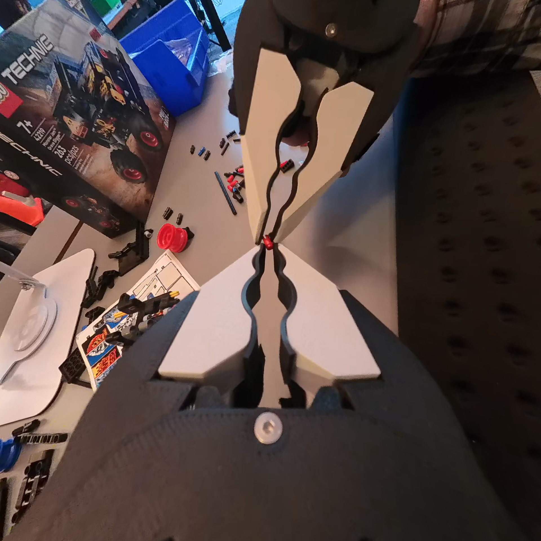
depth at the red wheel hub at 172,235: 256 mm
depth at the grey table at 204,234: 274 mm
depth at the dark chair at 468,263: 139 mm
depth at the point at 22,350: 295 mm
depth at the point at 119,15: 1643 mm
depth at the point at 91,425: 53 mm
camera depth of the point at 515,232: 137 mm
